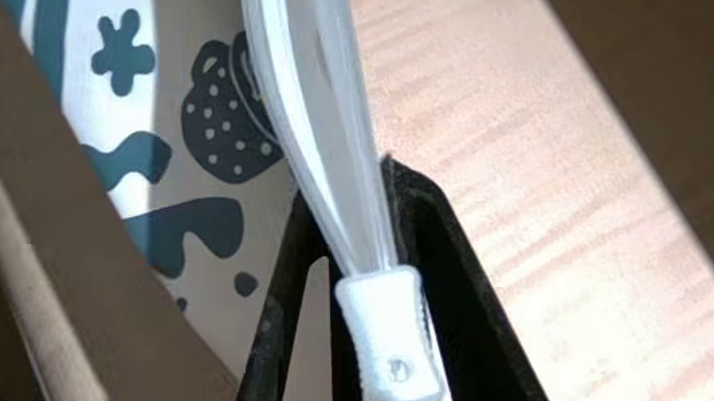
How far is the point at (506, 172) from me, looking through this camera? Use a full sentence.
The picture puts the point at (506, 172) at a depth of 11.9 in.
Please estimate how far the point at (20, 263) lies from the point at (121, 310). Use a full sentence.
The distance from the point at (20, 263) to the point at (121, 310) is 1.5 in.
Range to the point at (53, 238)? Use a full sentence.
Along the camera's viewing axis, the point at (53, 238) is 10.0 in out.
